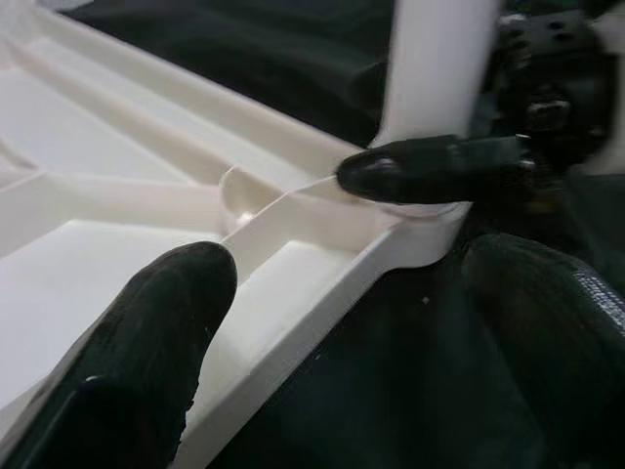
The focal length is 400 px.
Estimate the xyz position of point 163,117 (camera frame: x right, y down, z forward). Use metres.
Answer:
(-0.107, -0.080, 0.273)

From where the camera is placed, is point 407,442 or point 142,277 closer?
point 142,277

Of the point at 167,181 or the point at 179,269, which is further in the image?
the point at 167,181

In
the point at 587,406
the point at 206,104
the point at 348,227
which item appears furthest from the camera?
the point at 206,104

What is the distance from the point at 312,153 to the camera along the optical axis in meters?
0.23

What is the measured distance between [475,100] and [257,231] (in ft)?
0.37

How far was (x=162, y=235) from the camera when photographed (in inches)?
8.52

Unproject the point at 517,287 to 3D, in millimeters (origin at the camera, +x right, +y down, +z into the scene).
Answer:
(40, 11, 79)

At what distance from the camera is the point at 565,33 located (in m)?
0.15

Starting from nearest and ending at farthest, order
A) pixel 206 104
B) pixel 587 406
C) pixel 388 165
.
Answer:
pixel 587 406 → pixel 388 165 → pixel 206 104

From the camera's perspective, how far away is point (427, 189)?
15.0cm

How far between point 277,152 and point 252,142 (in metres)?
0.02

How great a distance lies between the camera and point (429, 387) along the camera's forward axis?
0.17m

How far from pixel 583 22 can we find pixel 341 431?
18.9cm

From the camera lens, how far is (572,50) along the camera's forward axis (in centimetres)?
15.1

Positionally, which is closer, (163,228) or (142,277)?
(142,277)

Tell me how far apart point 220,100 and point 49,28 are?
0.23 metres

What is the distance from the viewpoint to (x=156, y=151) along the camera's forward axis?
0.881ft

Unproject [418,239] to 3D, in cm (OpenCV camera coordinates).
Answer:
(4.8, 0.3, 19.0)

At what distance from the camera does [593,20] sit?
155 millimetres

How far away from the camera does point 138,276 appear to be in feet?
0.25

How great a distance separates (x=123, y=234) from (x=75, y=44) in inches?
9.23

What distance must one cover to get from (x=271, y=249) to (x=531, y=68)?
13.7 cm
